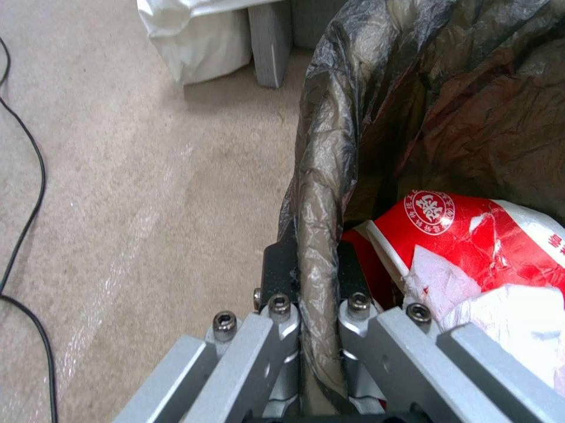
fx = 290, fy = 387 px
What's the distance from my viewpoint to the spot at pixel column 381, row 26? (in mm) No need to be exact. Say it as you would aloud.
one hundred forty-three millimetres
In this picture, how far from the camera is the spot at pixel column 276, row 49? (in mm) No need to be exact. Say it as you would aloud.
six hundred thirty-four millimetres
Looking at this photo, what's the depth of the spot at pixel column 165, row 342? (in mm) No need to be exact. Say it as you would aloud.
four hundred forty-three millimetres
What's the camera depth reading for the spot at pixel column 103, row 181? (in mm) No need to be exact. Say it as you would aloud.
six hundred four millimetres
Does the camera see the spot at pixel column 56, row 317 from a shorter distance than the spot at pixel column 279, row 24? True or false?
true
The spot at pixel column 16, row 267 is how far from the camera? (in mm) No need to be exact. Say it as you would aloud.
five hundred twenty-nine millimetres
In the actual world, the spot at pixel column 381, row 26 is how far from the spot at pixel column 165, row 342? (in mm) No need to be exact. Say it as you would aloud.
four hundred thirty-eight millimetres
